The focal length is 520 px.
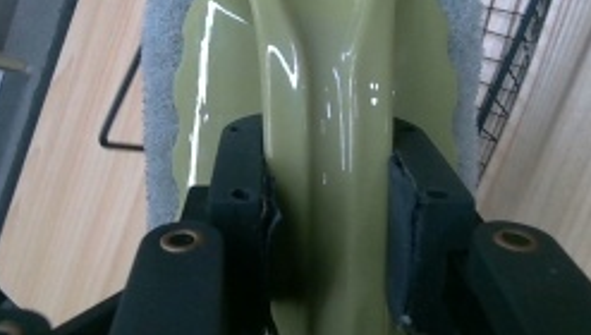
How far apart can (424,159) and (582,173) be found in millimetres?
206

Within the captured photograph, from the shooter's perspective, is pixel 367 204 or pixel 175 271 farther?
pixel 367 204

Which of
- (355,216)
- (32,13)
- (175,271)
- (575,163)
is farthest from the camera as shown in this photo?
(32,13)

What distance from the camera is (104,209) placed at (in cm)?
40.7

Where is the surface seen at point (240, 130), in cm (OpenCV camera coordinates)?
(-1.0, -0.7, 9.3)

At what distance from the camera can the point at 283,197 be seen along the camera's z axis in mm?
86

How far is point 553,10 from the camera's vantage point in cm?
26.2

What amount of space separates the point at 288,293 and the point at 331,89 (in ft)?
0.112

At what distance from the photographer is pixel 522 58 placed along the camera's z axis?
0.266m

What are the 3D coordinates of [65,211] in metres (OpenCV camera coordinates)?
(-0.193, 0.037, 0.428)

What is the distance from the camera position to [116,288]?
1.309ft

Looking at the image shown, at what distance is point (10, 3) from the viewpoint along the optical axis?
4.591ft

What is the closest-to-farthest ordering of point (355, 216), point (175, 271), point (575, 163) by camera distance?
point (175, 271)
point (355, 216)
point (575, 163)

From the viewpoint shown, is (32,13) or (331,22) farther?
(32,13)

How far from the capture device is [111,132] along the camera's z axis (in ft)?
1.312

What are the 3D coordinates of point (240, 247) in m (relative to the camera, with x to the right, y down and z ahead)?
(-0.008, 0.011, 0.076)

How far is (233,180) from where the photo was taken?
0.079 m

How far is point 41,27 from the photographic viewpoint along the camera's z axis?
133.1 centimetres

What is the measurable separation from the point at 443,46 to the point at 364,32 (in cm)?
2.4

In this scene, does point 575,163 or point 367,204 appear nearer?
point 367,204

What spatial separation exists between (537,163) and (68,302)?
364 mm

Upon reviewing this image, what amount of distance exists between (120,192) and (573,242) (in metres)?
0.302

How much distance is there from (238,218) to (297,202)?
0.014 m
